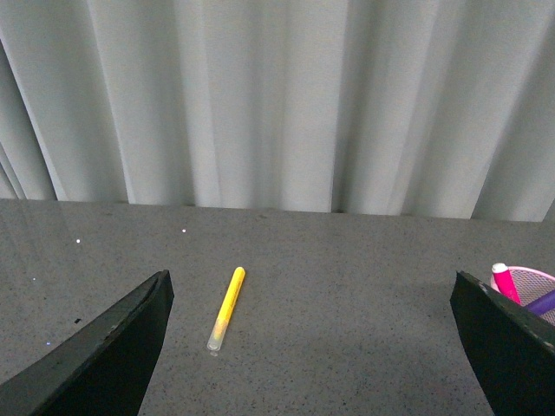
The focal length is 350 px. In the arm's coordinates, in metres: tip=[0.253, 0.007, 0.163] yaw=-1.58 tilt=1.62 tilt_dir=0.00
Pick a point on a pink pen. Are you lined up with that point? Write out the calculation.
Pink pen: at (501, 275)
Where the gripper would land if it went straight down: below the picture
Error right in the picture ≈ 0.251 m
Error up in the picture ≈ 0.234 m
Picture right, in the arm's axes = (cos(yaw), sin(yaw)) = (cos(-1.58), sin(-1.58)) = (-0.009, -1.000)
Picture up, in the arm's axes = (-sin(yaw), cos(yaw)) = (1.000, -0.009)
Move = error right · picture right + error up · picture up = 0.251 · (-0.009, -1.000) + 0.234 · (1.000, -0.009) = (0.232, -0.253) m
Goal = tip + move = (0.253, 0.007) + (0.232, -0.253) = (0.485, -0.246) m
Distance to move = √(0.232² + (-0.253)²) = 0.343 m
Lined up (within 0.02 m)? 0.343 ≥ 0.02, so no
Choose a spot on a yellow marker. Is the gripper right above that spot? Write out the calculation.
Yellow marker: at (222, 321)
Where the gripper would land if it went straight down: below the picture
Error right in the picture ≈ -0.069 m
Error up in the picture ≈ 0.234 m
Picture right, in the arm's axes = (cos(yaw), sin(yaw)) = (cos(-1.58), sin(-1.58)) = (-0.009, -1.000)
Picture up, in the arm's axes = (-sin(yaw), cos(yaw)) = (1.000, -0.009)
Move = error right · picture right + error up · picture up = -0.069 · (-0.009, -1.000) + 0.234 · (1.000, -0.009) = (0.235, 0.067) m
Goal = tip + move = (0.253, 0.007) + (0.235, 0.067) = (0.488, 0.074) m
Distance to move = √(0.235² + 0.067²) = 0.244 m
Lined up (within 0.02 m)? 0.244 ≥ 0.02, so no
